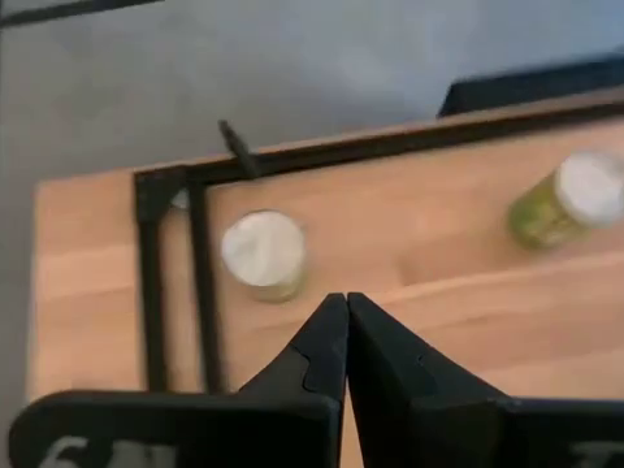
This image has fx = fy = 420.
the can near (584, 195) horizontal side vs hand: right
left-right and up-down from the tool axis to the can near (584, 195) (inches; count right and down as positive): (8.8, 1.2)
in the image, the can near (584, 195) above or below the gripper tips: above
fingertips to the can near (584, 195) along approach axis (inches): 9.6
